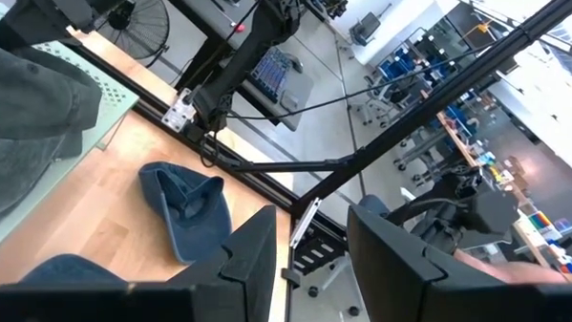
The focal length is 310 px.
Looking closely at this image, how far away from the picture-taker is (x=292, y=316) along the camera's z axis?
724 millimetres

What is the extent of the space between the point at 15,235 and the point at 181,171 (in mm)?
303

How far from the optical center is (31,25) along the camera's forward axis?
301mm

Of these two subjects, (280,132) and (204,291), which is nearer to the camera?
(204,291)

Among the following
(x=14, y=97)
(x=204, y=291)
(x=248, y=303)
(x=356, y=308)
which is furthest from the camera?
(x=356, y=308)

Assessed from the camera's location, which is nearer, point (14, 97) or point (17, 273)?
point (14, 97)

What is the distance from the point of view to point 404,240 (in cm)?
7.6

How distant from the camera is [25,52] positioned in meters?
0.314

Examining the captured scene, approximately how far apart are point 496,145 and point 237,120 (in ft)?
13.953

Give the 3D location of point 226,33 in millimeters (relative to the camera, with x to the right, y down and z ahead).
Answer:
(-201, -429, 1040)

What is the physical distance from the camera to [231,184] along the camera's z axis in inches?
32.29

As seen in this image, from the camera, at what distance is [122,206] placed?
0.571 meters

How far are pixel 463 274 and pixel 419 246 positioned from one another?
1.3 centimetres

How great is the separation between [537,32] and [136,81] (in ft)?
2.906

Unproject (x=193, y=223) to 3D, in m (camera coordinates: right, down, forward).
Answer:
(-0.194, 0.130, 0.643)

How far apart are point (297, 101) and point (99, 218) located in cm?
93.3

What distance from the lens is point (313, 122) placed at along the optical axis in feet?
12.829

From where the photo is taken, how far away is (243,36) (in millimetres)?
1099

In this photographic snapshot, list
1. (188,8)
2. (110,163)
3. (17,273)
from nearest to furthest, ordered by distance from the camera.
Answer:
1. (17,273)
2. (110,163)
3. (188,8)

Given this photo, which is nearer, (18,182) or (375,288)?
(375,288)

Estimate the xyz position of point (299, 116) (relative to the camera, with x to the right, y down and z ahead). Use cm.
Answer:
(5.2, -17.8, 123.3)

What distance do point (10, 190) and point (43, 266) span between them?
0.161 metres

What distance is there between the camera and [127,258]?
520 mm
